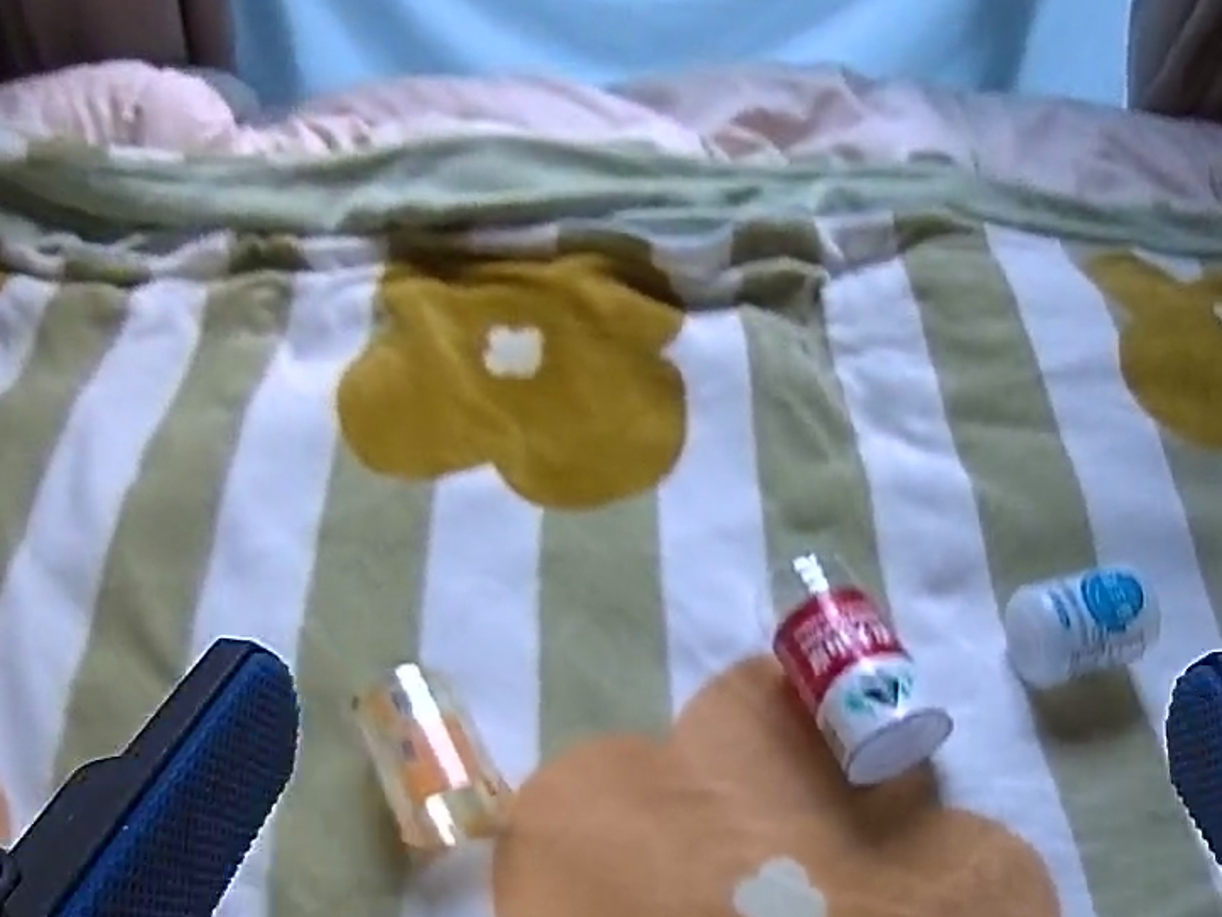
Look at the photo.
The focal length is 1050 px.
For my lab report, what is the width of the red-and-white plastic bottle seen at (856, 672)?
A: 8 millimeters
B: 60 millimeters
C: 31 millimeters
D: 16 millimeters
B
Along the viewing direction, how far away is the small white-and-blue cylindrical tub seen at (1076, 622)?
A: 243 millimeters
B: 543 millimeters
C: 363 millimeters
D: 163 millimeters
B
